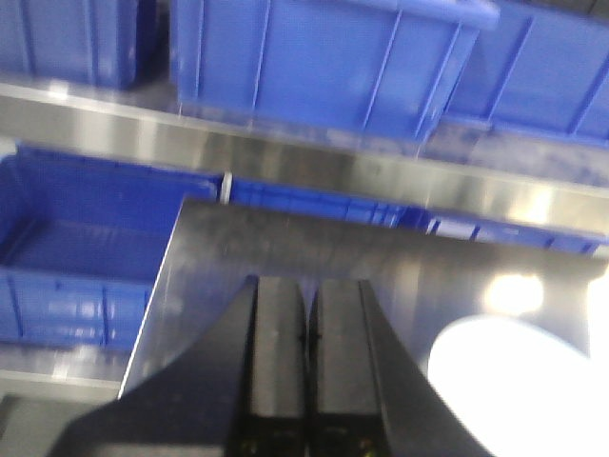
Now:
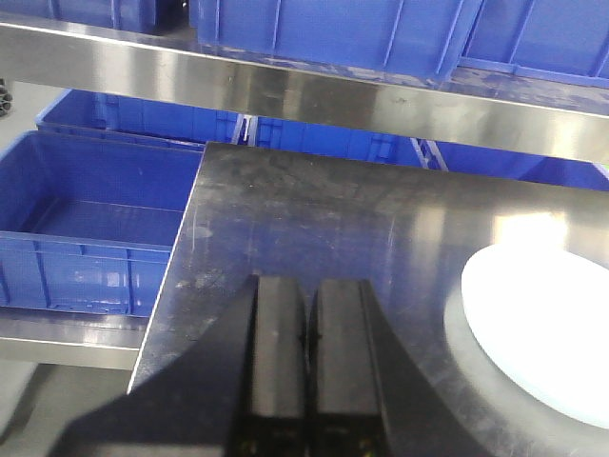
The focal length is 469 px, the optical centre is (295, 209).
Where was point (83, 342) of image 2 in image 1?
[55, 373]
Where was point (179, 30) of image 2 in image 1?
[159, 83]
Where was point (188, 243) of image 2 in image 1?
[158, 320]
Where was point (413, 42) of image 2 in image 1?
[392, 106]
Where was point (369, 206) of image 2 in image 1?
[343, 272]
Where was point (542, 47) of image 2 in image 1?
[520, 105]
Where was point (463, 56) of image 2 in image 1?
[444, 112]
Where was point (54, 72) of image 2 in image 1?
[29, 130]
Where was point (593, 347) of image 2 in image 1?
[551, 437]
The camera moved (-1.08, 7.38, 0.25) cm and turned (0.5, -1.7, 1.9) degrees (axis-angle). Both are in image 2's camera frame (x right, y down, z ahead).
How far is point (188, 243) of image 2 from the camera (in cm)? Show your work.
Same point in image 1: (158, 320)
Lens distortion: small
Corrected for the turn = (158, 320) rotated by (-0.5, 1.7, -1.9) degrees = (176, 328)
Shift in y = 328 − 243 = 85 px
Pixels from centre = 328 − 209 = 119 px
Depth = (focal length × move down − pixels from centre × move ahead) ÷ shift = (469 × 7.38 − 119 × 0.25) ÷ 85 = (3461.22 − 29.75) ÷ 85 = 3431.47 ÷ 85 = 40.4 cm
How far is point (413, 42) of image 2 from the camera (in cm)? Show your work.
Same point in image 1: (392, 106)
Lens distortion: small
Corrected for the turn = (392, 106) rotated by (-0.5, 1.7, -1.9) degrees = (403, 106)
Shift in y = 106 − 42 = 64 px
Pixels from centre = 106 − 209 = -103 px
Depth = (focal length × move down − pixels from centre × move ahead) ÷ shift = (469 × 7.38 − (-103) × 0.25) ÷ 64 = (3461.22 − (-25.75)) ÷ 64 = 3486.97 ÷ 64 = 54.5 cm
